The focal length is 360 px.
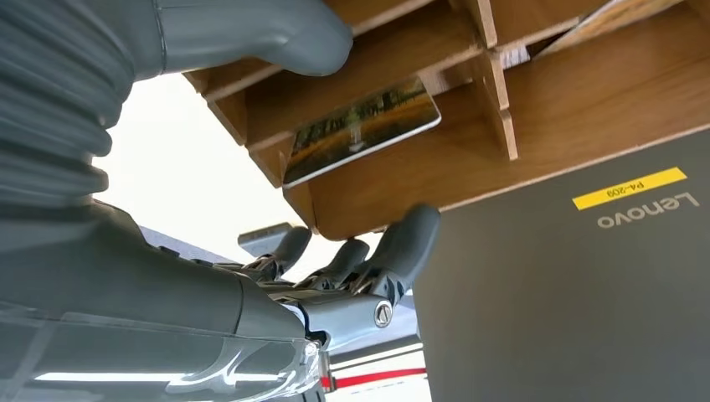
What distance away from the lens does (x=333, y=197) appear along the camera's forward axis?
17.3 centimetres

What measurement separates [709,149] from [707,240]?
7.8 cm

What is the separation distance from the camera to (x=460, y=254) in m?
0.275

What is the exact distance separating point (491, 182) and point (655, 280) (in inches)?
5.80

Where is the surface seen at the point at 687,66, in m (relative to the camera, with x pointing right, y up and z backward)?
(0.132, 0.055, -0.141)

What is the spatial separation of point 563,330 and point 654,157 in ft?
0.497

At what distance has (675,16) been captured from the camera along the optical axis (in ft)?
0.501

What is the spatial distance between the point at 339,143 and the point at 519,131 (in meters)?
0.088

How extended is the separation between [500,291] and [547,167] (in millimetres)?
127

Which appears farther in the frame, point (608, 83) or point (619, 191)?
point (619, 191)

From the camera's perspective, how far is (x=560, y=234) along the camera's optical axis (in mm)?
252

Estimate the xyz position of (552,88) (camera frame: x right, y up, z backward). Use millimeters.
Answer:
(87, 52, -157)

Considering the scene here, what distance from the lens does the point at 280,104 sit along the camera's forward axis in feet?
0.447

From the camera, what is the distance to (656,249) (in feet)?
0.728

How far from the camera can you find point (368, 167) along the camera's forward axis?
17.4cm

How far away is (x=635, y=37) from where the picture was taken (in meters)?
0.154

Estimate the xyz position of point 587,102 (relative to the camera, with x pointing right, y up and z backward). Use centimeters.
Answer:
(9.7, 4.3, -14.9)

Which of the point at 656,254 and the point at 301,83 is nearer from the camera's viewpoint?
the point at 301,83

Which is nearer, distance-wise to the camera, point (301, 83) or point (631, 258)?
point (301, 83)

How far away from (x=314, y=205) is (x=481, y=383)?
0.485ft

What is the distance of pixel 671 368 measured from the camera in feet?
0.602
